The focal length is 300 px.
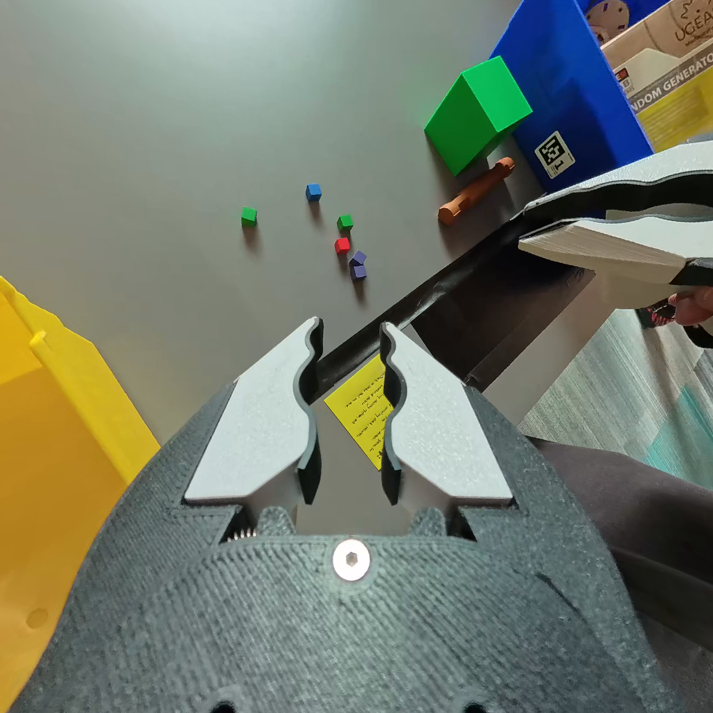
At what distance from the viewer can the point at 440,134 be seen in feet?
1.020

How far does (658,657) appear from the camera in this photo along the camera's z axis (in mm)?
168

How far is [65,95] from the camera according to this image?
0.211 meters

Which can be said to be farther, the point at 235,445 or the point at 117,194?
the point at 117,194

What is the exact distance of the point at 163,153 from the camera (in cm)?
22.9

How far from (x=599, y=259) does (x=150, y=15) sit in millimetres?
369

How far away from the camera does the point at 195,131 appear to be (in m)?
0.239

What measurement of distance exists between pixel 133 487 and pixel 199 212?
232mm

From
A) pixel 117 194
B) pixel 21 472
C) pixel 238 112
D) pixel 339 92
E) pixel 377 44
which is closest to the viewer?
pixel 21 472

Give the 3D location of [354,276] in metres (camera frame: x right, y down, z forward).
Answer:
(-0.002, -0.071, 0.265)

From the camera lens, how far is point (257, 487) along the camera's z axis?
65 mm

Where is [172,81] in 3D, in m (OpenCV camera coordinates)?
(-0.146, -0.218, 0.238)

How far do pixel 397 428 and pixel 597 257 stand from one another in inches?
5.23

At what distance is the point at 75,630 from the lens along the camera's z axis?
45 mm

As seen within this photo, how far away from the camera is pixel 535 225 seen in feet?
1.168

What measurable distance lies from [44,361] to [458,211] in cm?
32.4

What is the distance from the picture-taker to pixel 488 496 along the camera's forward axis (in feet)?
0.210

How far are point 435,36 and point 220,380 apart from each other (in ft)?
1.459

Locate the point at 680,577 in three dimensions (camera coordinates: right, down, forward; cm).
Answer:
(19.4, 13.2, 17.9)

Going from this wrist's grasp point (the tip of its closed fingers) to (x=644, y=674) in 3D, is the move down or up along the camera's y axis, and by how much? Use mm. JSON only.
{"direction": "down", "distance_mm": 59}

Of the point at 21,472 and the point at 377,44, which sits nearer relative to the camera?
the point at 21,472

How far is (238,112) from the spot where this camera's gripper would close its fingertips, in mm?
239

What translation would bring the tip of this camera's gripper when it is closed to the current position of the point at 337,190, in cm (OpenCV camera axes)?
(-1.8, -13.9, 12.4)

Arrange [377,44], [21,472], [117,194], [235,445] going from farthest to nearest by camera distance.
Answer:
[377,44] > [117,194] > [21,472] > [235,445]

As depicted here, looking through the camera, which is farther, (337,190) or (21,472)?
(337,190)

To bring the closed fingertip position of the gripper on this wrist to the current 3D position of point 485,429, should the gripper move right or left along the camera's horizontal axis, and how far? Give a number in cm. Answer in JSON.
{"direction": "right", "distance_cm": 3.5}

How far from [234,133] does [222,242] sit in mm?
97
